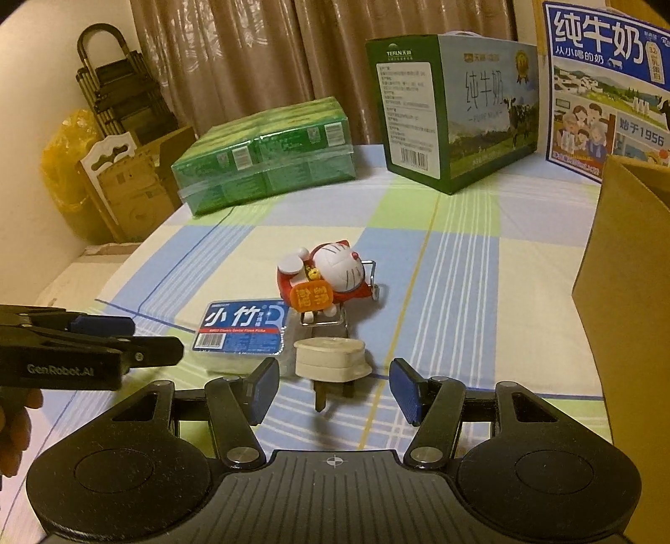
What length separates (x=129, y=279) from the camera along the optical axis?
14.80 inches

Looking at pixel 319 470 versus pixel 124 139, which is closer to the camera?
pixel 319 470

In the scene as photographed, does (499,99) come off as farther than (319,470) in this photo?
Yes

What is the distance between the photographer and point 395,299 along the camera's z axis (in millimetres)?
259

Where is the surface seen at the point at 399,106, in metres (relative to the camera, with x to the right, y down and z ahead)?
(0.084, -0.233, 0.346)

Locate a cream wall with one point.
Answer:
(38, 71)

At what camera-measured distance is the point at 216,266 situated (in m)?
0.35

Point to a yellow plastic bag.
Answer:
(67, 168)

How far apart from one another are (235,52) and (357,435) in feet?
5.45

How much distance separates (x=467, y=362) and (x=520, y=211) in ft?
0.73

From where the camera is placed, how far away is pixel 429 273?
273 mm

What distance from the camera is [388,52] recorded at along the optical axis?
0.982 ft

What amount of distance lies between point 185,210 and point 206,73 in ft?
4.32

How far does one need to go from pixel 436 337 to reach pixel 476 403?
0.14 metres

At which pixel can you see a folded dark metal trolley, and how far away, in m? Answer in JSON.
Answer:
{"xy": [113, 88], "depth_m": 1.139}

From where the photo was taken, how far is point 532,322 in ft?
0.69

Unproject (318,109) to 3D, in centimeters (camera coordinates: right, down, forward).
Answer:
(-2.5, -29.6, 45.5)

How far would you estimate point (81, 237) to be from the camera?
1.24m

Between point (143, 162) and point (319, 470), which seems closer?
point (319, 470)

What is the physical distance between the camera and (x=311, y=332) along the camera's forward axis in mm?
228
